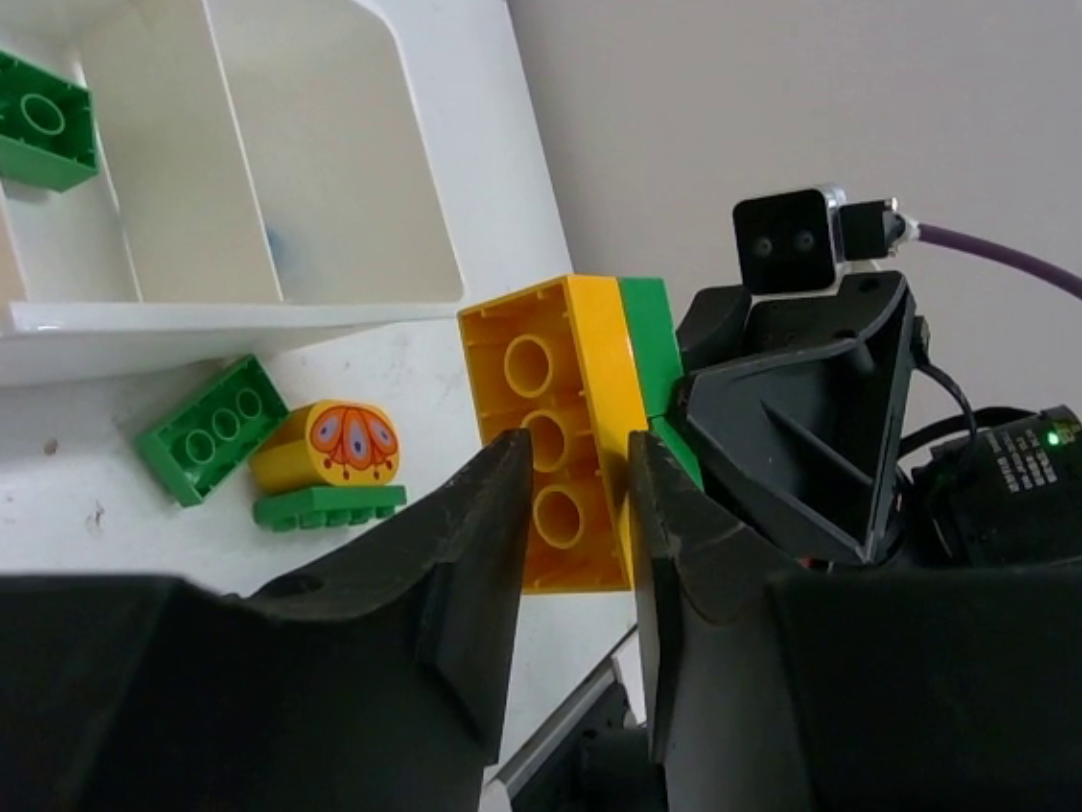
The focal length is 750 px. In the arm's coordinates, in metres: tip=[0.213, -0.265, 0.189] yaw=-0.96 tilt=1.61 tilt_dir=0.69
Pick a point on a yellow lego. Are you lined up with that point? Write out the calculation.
Yellow lego: at (547, 348)
Going straight down, the gripper lands at: (588, 445)
Error right in the image ≈ -0.012 m
Error up in the image ≈ 0.018 m
Image right, in the arm's axes = (cos(yaw), sin(yaw)) = (cos(-0.96), sin(-0.96)) = (0.574, -0.819)
Image up, in the arm's axes = (-sin(yaw), cos(yaw)) = (0.819, 0.574)
Move = error right * image right + error up * image up = -0.012 * (0.574, -0.819) + 0.018 * (0.819, 0.574) = (0.008, 0.020) m
Goal = tip + move = (0.213, -0.265) + (0.008, 0.020) = (0.221, -0.245) m
Distance to move = sqrt(0.008^2 + 0.020^2) = 0.022 m
Lined up (within 0.02 m)? 0.022 >= 0.02, so no
